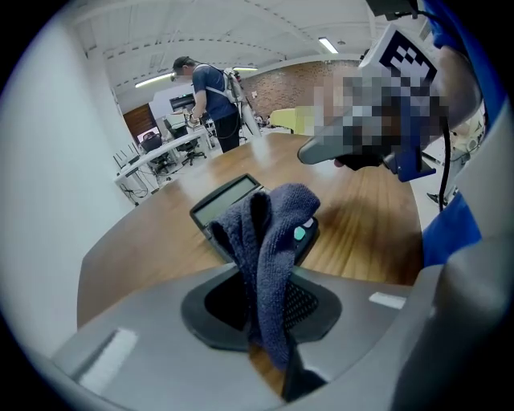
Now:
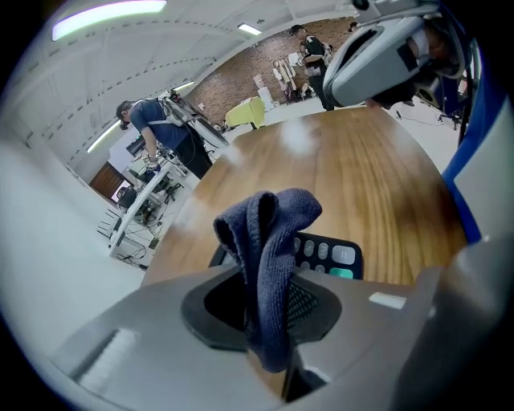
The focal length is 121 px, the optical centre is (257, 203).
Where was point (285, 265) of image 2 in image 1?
on the gripper
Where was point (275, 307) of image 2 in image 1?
on the gripper
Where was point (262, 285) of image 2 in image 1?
on the gripper
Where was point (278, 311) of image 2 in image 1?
on the gripper
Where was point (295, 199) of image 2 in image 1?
moved
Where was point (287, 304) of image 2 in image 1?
on the gripper
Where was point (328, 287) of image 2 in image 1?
on the gripper
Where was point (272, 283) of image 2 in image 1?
on the gripper
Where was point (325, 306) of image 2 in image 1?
on the gripper
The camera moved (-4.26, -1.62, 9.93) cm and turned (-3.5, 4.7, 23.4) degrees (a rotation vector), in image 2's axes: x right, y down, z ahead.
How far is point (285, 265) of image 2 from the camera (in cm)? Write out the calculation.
In image 1: it moves with the camera, so can't triangulate
Estimated depth ~ 7.5 cm
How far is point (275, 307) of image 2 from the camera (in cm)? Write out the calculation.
In image 1: it moves with the camera, so can't triangulate
Estimated depth ~ 6.9 cm
